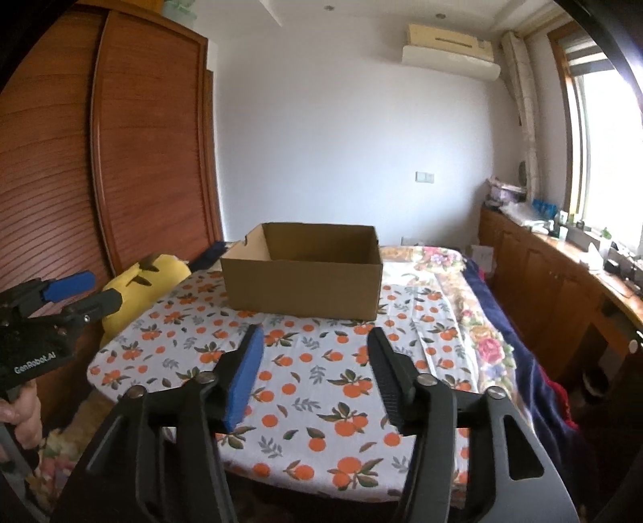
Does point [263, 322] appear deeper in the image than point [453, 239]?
No
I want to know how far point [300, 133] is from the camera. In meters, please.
1.94
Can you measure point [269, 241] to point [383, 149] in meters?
1.67
